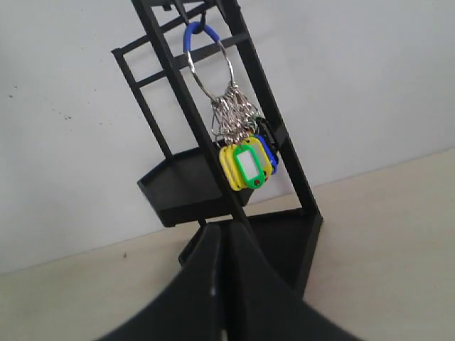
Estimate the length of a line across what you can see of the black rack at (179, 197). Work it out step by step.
True size: about 24.4 cm
Opposite edges: (146, 174), (283, 121)
Size in pixels = sqrt((283 - 146)^2 + (174 - 121)^2) = 147 px
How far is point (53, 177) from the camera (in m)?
0.84
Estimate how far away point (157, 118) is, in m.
0.73
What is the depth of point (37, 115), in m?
0.78
